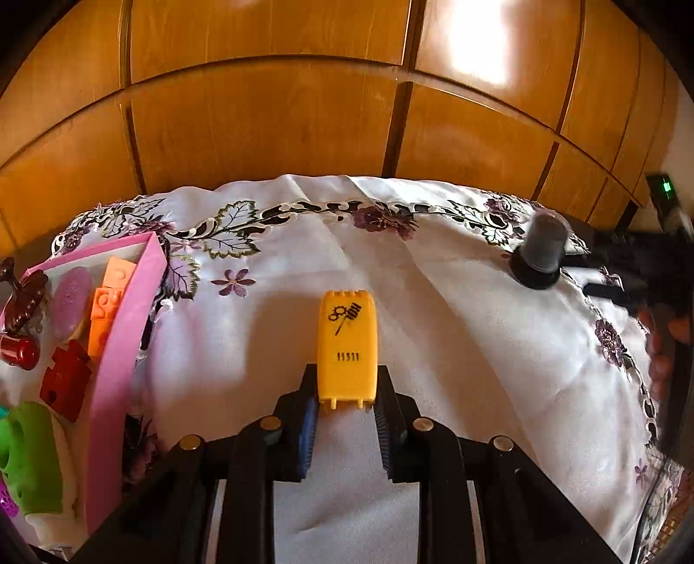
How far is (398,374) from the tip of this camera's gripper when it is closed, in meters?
0.028

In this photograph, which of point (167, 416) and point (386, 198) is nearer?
point (167, 416)

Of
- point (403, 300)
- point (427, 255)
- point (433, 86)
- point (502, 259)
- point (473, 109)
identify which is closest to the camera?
point (403, 300)

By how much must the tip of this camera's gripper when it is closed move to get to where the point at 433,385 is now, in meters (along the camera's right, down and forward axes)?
(0.047, 0.009, 0.000)

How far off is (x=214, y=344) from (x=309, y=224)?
0.128 m

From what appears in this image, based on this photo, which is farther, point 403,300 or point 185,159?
point 185,159

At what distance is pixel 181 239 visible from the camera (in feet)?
0.624

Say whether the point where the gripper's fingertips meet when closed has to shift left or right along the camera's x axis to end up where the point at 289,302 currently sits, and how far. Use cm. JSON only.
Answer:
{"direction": "left", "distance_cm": 3.3}

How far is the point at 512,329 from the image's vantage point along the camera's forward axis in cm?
17.2

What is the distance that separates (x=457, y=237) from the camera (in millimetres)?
244

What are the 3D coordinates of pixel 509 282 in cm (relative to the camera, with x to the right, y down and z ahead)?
(15.2, -1.9, 21.2)

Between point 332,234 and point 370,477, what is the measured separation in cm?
17.5

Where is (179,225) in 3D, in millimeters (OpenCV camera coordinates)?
(-156, -73, 209)

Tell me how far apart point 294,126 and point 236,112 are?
80mm

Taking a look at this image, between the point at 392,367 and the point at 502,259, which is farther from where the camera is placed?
the point at 502,259

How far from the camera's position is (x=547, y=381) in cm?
14.3

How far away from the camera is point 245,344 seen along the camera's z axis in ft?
0.436

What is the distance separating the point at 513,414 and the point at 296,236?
195 millimetres

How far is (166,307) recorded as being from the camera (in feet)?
0.470

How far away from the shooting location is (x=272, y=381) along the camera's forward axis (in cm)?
12.2

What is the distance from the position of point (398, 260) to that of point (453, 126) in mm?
308

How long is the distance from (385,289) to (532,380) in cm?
12.2

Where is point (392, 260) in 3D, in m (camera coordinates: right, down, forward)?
(0.036, -0.033, 0.201)

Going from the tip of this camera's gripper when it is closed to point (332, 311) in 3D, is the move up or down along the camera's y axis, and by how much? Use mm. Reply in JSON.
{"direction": "up", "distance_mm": 31}

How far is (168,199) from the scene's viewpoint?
244 millimetres

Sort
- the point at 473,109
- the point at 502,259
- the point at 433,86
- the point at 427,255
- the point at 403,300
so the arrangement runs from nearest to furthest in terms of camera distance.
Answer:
the point at 403,300, the point at 427,255, the point at 502,259, the point at 433,86, the point at 473,109

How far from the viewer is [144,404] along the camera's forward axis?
101 mm
